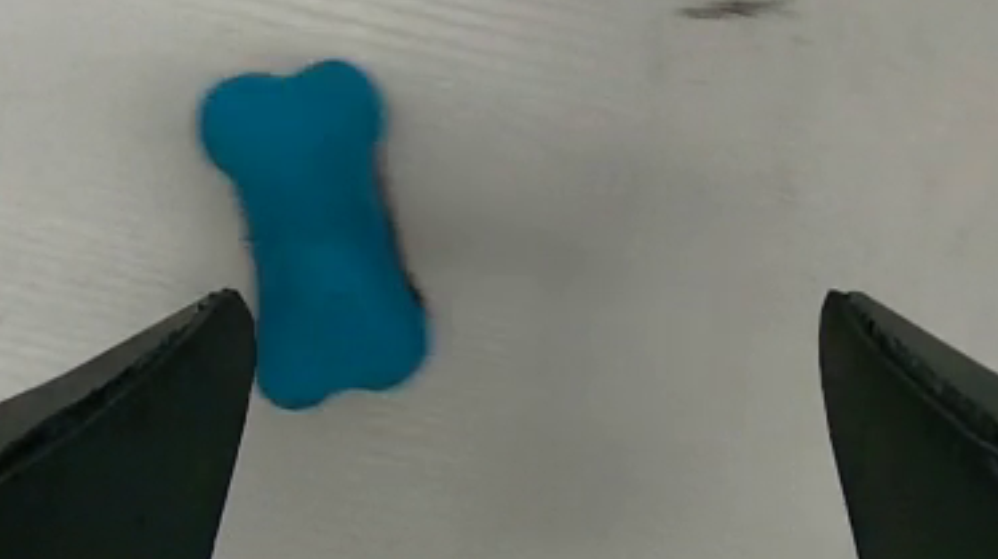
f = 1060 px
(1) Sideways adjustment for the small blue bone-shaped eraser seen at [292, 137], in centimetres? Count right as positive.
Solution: -5.4
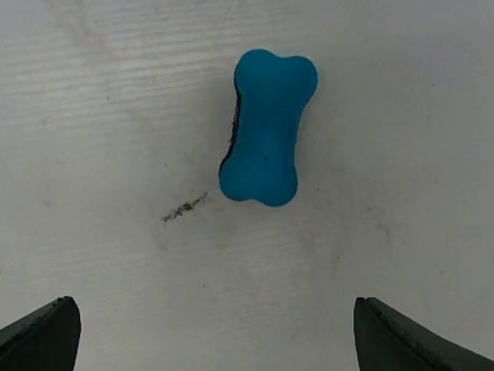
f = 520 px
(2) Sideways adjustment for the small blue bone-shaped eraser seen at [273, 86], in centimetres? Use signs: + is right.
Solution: 2.1
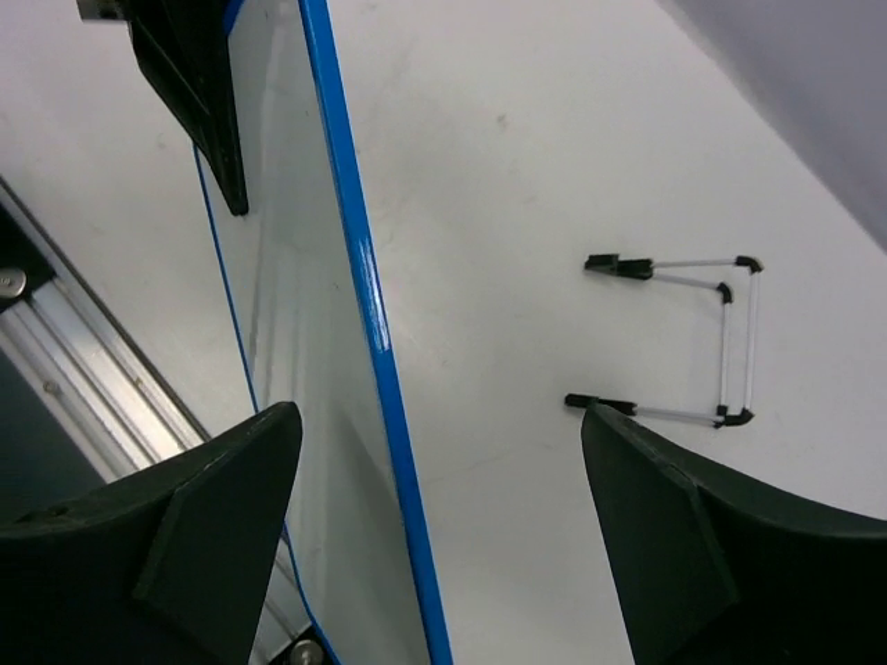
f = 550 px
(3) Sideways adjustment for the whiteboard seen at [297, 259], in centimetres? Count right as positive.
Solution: -4.6
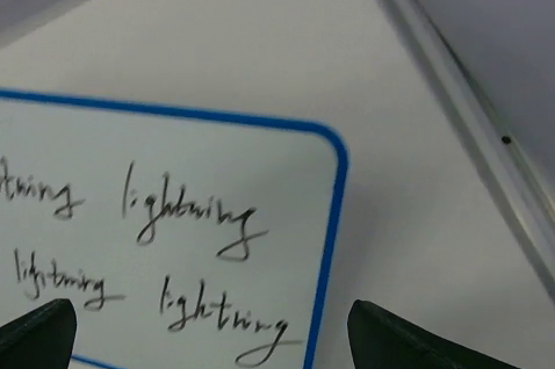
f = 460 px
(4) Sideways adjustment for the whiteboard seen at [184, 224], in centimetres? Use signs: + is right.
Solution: -1.3
